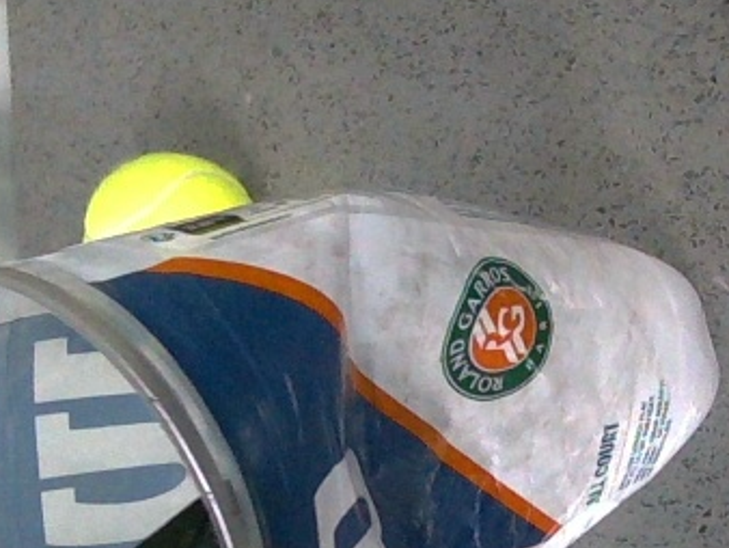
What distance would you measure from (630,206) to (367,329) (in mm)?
169

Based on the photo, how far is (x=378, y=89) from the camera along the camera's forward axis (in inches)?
13.43

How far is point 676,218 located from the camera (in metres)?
0.265

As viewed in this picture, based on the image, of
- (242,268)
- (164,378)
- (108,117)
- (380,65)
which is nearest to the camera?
(164,378)

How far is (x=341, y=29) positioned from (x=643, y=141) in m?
0.137

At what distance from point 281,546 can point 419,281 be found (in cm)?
6.0

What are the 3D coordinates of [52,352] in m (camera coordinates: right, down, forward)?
(-0.046, 0.012, 0.136)

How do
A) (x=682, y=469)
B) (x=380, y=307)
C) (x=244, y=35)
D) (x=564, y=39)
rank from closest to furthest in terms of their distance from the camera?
(x=380, y=307)
(x=682, y=469)
(x=564, y=39)
(x=244, y=35)

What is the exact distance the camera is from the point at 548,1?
0.292 meters

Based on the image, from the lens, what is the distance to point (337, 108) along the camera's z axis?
1.163 ft

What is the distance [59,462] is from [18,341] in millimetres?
21

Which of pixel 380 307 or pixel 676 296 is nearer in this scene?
pixel 380 307

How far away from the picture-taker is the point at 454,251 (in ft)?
0.497

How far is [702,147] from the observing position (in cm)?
25.9

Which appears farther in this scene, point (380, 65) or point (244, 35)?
point (244, 35)

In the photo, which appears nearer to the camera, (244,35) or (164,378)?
(164,378)

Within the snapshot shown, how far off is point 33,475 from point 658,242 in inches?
7.87

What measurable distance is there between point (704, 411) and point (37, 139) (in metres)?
0.384

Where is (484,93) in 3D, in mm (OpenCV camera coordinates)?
(43, -64, 311)

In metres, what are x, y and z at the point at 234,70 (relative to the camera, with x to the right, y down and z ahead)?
(-0.055, -0.088, 0.391)

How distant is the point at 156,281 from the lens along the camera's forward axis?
0.350 ft

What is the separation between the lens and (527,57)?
299 millimetres

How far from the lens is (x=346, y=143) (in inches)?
13.89
